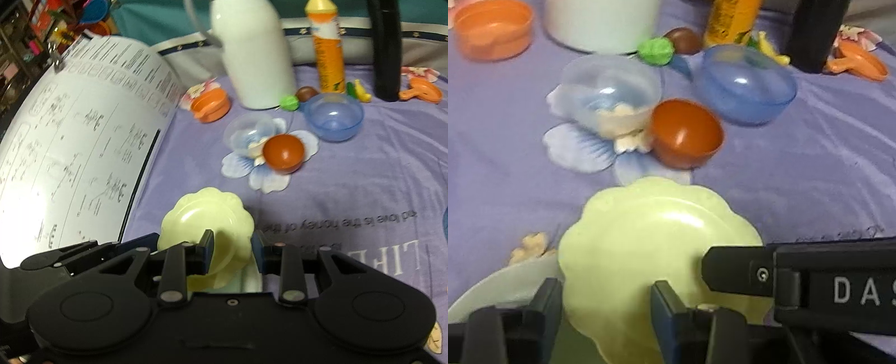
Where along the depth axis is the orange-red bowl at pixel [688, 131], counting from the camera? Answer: 369 millimeters
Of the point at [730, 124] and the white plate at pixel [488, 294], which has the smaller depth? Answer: the white plate at pixel [488, 294]
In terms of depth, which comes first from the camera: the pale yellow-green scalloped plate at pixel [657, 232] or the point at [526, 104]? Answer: the pale yellow-green scalloped plate at pixel [657, 232]
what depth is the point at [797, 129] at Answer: 443 millimeters
